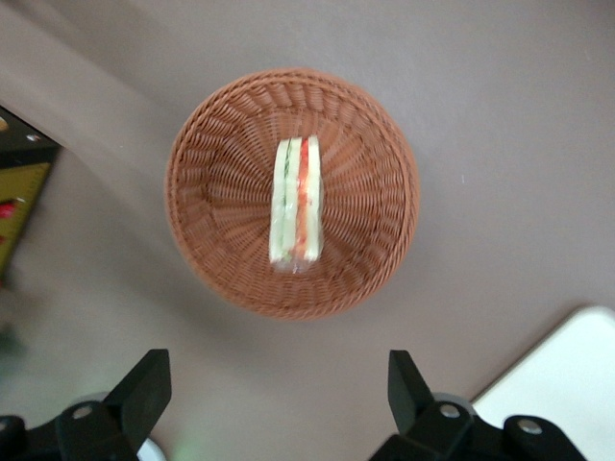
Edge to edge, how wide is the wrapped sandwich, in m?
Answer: roughly 0.051m
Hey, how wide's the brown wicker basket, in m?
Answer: roughly 0.288m
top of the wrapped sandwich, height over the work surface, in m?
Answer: roughly 0.132m
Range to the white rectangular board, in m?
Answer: roughly 0.532m
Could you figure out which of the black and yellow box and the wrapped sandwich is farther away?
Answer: the black and yellow box
